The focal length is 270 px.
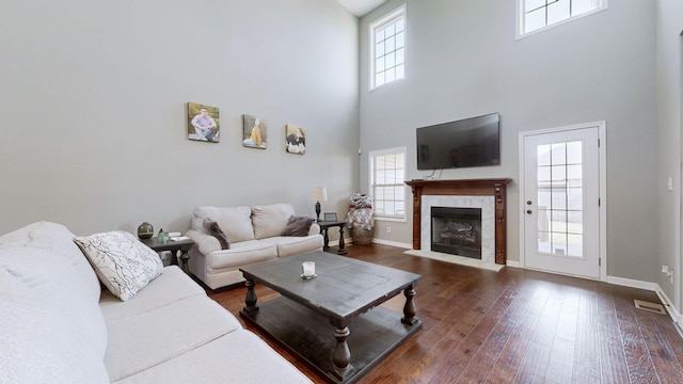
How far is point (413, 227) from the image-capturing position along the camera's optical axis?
16.4ft

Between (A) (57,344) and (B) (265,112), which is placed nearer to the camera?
(A) (57,344)

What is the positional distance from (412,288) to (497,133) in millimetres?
3132

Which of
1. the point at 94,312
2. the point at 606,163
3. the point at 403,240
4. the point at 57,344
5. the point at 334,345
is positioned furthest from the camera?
the point at 403,240

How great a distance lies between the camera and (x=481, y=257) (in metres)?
4.18

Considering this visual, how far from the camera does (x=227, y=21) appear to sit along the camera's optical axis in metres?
3.96

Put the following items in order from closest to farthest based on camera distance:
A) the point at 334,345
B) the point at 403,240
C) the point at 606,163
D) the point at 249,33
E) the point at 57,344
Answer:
the point at 57,344, the point at 334,345, the point at 606,163, the point at 249,33, the point at 403,240

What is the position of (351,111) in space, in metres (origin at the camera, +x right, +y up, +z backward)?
(0.22, 1.76, -5.81)

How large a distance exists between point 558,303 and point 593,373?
1.15 meters

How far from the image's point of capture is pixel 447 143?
4.58 m

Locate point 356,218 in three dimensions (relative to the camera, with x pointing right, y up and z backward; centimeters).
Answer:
(31, -53, -538)

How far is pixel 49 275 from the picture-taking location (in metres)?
0.97

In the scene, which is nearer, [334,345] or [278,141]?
[334,345]

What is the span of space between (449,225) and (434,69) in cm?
281

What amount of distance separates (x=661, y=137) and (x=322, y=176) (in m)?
4.46

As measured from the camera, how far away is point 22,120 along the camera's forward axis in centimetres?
259

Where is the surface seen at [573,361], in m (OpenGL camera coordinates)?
(1.55, -1.13, -1.77)

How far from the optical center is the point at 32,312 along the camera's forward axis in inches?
24.8

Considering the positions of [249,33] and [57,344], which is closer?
[57,344]

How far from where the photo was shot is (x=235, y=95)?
404cm

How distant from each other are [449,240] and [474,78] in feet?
8.97

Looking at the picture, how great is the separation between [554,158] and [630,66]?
1.22 m

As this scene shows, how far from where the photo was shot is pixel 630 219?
10.2 ft
